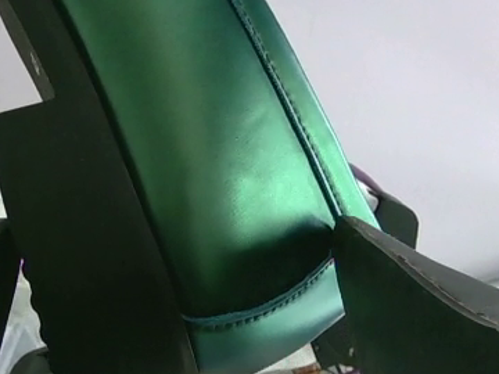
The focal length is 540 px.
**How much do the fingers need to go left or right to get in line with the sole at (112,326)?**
left: 1.4 cm

